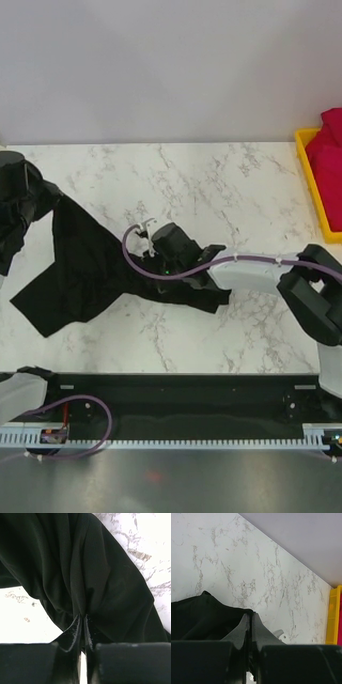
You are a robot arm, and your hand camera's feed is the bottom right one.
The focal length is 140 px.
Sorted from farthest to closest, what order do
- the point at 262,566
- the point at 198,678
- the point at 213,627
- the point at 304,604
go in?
the point at 304,604, the point at 262,566, the point at 213,627, the point at 198,678

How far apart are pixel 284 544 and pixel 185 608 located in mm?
501

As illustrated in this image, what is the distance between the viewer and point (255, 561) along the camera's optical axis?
56.7 centimetres

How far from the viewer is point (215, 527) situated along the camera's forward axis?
500mm

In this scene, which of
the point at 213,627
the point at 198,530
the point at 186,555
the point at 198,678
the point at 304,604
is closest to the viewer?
the point at 198,678

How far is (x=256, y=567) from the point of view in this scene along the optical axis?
564 mm

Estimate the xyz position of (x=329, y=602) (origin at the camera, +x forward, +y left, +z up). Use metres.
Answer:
(0.778, -0.402, -0.023)

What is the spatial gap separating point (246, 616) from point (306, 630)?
0.599 meters

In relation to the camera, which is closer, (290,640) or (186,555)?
(186,555)

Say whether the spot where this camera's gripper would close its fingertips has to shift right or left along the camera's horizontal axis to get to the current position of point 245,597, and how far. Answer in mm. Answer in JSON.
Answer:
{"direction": "left", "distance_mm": 35}

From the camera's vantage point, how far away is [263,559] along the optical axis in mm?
591

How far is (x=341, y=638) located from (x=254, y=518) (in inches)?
28.10

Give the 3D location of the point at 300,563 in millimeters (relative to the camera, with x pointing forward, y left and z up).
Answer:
(709, -223, 179)

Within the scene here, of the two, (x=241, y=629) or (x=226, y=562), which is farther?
(x=226, y=562)

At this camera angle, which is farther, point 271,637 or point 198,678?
point 271,637

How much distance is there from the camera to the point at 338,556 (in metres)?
0.618

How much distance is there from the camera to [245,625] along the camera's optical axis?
0.343 ft

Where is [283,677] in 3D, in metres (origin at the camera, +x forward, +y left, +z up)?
(0.029, -0.006, -0.017)

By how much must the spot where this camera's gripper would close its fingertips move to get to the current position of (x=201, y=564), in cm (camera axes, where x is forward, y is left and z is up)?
(30.7, 17.5, 13.3)

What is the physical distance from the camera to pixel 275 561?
62.2 cm

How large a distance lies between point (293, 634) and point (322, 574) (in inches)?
14.76

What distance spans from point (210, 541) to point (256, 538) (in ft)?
0.658

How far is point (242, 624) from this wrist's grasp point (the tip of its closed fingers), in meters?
0.042

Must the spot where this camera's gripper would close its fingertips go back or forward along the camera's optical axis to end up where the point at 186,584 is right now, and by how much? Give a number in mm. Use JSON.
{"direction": "forward", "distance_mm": 273}

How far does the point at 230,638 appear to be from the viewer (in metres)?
0.082

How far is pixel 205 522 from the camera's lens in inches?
18.96

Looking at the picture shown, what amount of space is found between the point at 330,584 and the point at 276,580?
39.9cm
